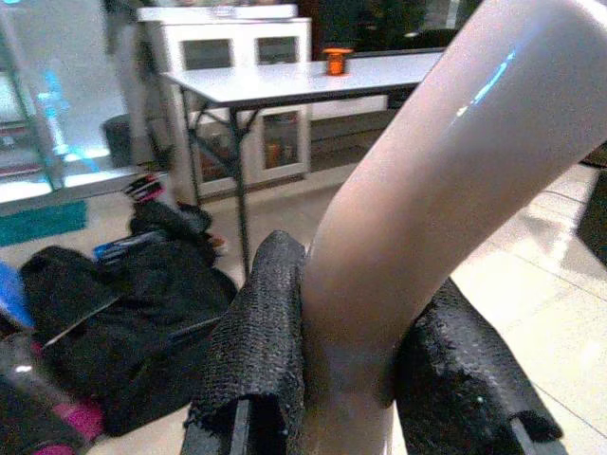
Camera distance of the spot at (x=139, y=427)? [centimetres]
I'd say 88.2 cm.
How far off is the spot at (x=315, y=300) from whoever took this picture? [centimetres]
Roughly 6.6 cm from the viewpoint.
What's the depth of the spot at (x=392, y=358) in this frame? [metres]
Estimated at 0.068 m.
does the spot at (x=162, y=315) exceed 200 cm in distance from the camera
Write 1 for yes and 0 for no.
0
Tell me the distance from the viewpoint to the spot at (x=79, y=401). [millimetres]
Looks like 822 mm.
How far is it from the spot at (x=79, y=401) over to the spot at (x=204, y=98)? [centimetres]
Somewhere around 77.5 cm.
